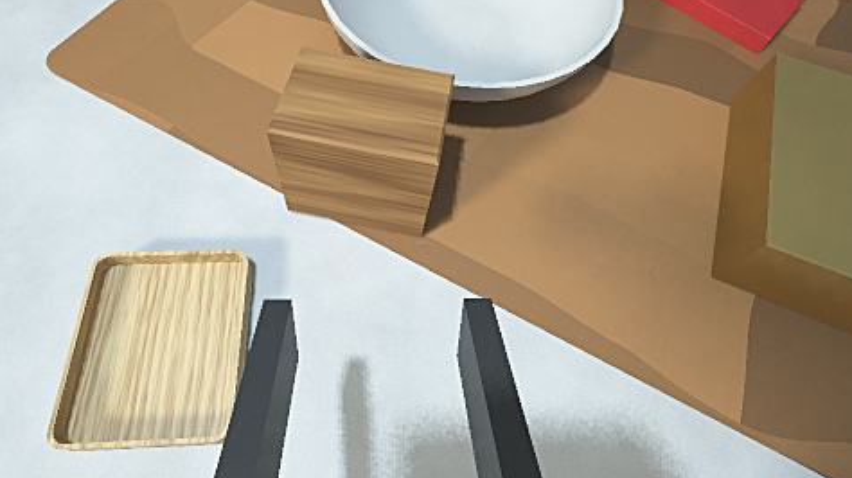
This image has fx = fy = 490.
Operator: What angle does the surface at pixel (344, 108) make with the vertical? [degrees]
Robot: 90
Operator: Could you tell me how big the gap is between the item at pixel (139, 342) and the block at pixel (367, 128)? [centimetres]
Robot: 2.8
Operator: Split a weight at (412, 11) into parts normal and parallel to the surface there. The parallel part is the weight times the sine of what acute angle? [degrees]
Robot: 1
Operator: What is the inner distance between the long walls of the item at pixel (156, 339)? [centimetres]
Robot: 5.7
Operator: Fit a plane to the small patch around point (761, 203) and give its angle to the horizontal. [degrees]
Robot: 88
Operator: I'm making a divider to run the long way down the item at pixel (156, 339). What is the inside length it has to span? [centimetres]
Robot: 6.6
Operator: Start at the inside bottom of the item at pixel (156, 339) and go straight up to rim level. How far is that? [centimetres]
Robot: 0.9
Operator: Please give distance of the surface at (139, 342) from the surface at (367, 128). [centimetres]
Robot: 11.9
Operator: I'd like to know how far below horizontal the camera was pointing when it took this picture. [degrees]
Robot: 64
